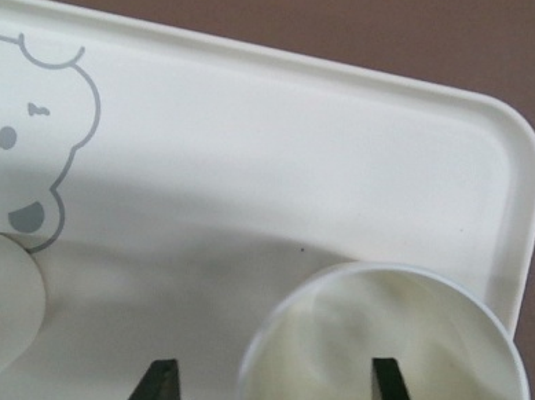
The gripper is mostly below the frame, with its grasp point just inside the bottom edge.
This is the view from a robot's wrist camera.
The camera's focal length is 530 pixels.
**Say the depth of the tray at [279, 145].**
Roughly 22.3 cm.

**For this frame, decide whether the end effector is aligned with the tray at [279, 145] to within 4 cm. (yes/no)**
no

